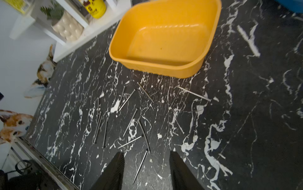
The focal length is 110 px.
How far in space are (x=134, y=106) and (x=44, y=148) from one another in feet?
1.312

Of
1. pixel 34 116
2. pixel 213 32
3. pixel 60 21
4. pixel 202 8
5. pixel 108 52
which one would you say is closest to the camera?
pixel 213 32

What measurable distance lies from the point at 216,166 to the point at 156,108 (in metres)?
0.150

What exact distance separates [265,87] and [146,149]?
0.811 feet

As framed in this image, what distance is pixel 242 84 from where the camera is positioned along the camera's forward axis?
0.651 feet

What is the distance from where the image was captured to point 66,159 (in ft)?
1.096

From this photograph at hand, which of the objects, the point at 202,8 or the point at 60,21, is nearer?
the point at 202,8

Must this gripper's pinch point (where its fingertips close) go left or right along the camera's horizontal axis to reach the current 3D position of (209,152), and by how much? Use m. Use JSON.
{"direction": "right", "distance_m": 0.112}

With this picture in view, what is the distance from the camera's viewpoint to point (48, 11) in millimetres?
458

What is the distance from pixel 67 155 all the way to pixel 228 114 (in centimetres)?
45.2

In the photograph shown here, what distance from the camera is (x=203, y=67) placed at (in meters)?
0.237

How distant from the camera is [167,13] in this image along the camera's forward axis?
27.6 centimetres

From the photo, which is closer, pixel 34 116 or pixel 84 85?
pixel 84 85

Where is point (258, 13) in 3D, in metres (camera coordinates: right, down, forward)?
(0.232, -0.159, 0.221)

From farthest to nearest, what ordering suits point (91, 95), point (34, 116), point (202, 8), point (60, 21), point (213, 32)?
1. point (34, 116)
2. point (60, 21)
3. point (91, 95)
4. point (202, 8)
5. point (213, 32)

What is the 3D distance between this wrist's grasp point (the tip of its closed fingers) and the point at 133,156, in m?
0.174

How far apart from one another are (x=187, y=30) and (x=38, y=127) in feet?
2.153

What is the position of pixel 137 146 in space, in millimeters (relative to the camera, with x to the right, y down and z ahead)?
(-22, 110, 249)

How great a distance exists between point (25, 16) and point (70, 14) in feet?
0.489

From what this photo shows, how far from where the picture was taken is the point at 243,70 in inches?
8.02

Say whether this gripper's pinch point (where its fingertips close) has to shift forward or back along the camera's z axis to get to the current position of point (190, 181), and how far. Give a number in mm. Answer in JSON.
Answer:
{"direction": "back", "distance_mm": 36}

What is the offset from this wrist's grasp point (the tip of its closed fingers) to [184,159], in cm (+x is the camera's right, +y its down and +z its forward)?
(7.2, 6.2, 10.8)

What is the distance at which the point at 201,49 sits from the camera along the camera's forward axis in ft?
0.806

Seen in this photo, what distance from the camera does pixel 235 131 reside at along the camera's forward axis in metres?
0.184

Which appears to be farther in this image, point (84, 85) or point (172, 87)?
point (84, 85)

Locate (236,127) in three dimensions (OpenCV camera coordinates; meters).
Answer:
(0.156, 0.050, 0.185)

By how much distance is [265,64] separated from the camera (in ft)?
0.632
